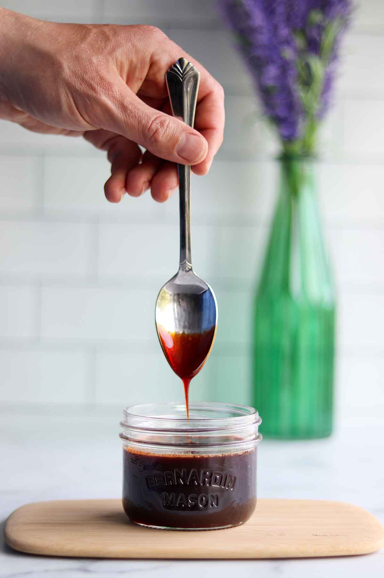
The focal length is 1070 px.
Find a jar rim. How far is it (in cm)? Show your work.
Location: (190, 430)
Endpoints: (122, 427), (257, 428)
Span in the image = √((257 - 122)² + (428 - 427)²) = 135 px
True span ≈ 7.0 cm
Depth = focal length · true span / span in the image = 1070 · 7.0 / 135 = 55.5 cm
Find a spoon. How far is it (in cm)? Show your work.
Location: (187, 286)
Endpoints: (184, 58), (187, 414)
Span in the image = √((187 - 184)² + (414 - 58)²) = 356 px
True span ≈ 19.7 cm
Depth = focal length · true span / span in the image = 1070 · 19.7 / 356 = 59.2 cm
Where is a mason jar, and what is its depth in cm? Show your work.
Location: (189, 465)
Endpoints: (124, 469), (255, 460)
Span in the image = √((255 - 124)² + (469 - 460)²) = 131 px
True span ≈ 6.7 cm
Depth = focal length · true span / span in the image = 1070 · 6.7 / 131 = 54.7 cm
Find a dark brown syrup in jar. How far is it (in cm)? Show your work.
Location: (189, 488)
Endpoints: (124, 488), (255, 489)
Span in the image = √((255 - 124)² + (489 - 488)²) = 131 px
True span ≈ 6.6 cm
Depth = focal length · true span / span in the image = 1070 · 6.6 / 131 = 53.9 cm
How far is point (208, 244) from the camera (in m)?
0.857
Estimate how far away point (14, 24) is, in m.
0.590
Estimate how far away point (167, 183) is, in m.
0.663
